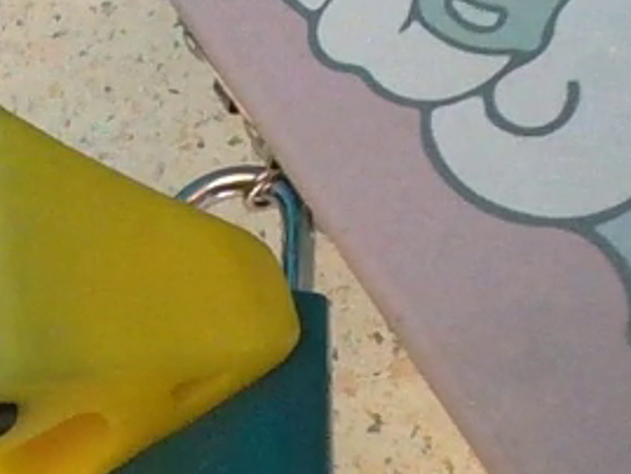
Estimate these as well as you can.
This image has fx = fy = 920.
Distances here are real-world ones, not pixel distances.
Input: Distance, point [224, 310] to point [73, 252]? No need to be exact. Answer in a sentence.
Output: The distance of point [224, 310] from point [73, 252] is about 18 mm.
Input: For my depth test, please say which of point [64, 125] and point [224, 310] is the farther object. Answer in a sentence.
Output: Of the pair point [64, 125] and point [224, 310], the one farther out is point [64, 125].
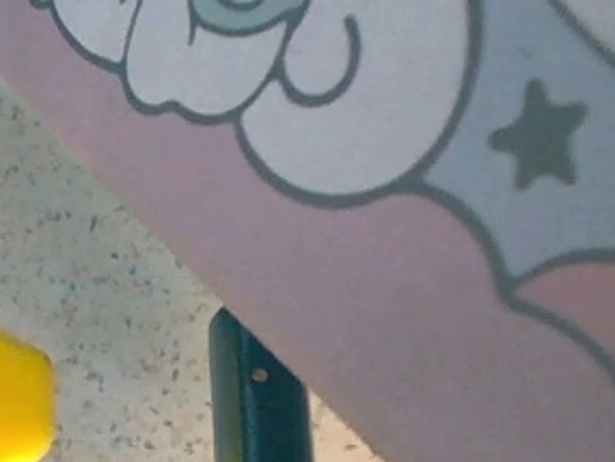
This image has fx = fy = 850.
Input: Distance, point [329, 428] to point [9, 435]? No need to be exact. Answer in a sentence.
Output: The distance of point [329, 428] from point [9, 435] is about 57 mm.
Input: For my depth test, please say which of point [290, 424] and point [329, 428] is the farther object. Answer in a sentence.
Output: Of the pair point [290, 424] and point [329, 428], the one farther out is point [329, 428].
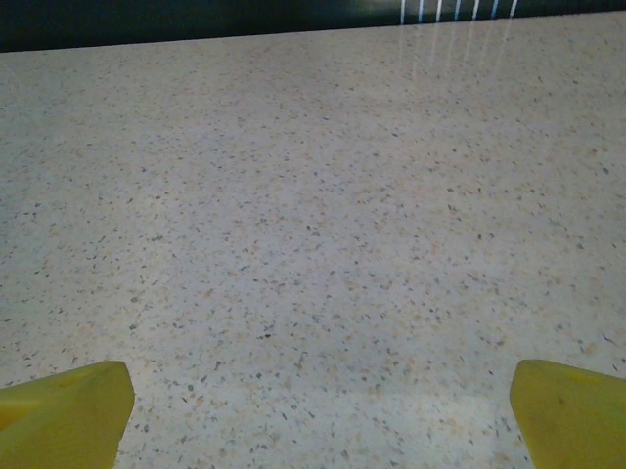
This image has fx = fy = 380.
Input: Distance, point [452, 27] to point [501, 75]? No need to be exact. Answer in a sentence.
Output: The distance of point [452, 27] from point [501, 75] is about 99 mm.
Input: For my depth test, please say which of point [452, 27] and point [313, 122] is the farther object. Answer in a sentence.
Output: Of the pair point [452, 27] and point [313, 122], the one farther out is point [452, 27].
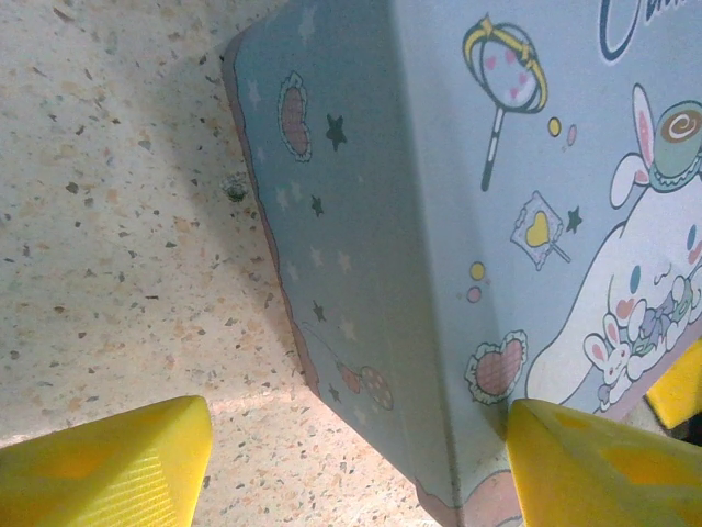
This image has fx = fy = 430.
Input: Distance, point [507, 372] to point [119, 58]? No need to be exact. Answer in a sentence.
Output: The distance of point [507, 372] from point [119, 58] is about 113 mm.
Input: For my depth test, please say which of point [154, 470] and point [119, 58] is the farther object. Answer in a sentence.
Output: Of the pair point [154, 470] and point [119, 58], the one farther out is point [119, 58].
